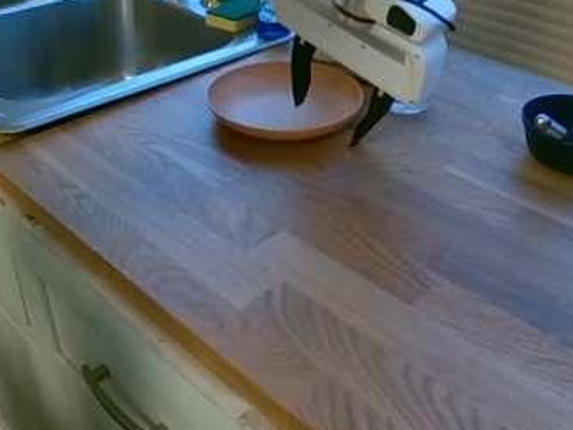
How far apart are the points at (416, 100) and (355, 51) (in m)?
0.08
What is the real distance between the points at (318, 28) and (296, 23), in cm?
3.1
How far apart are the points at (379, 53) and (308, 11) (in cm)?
9.3
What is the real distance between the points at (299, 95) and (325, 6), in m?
0.13
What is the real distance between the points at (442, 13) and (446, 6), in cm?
1.3
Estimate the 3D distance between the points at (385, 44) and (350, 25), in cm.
4.4
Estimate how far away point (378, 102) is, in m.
0.72
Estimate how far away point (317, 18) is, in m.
0.72
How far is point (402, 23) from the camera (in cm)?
63.3
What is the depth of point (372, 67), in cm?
69.8
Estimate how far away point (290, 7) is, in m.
0.73
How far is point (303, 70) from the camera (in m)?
0.78
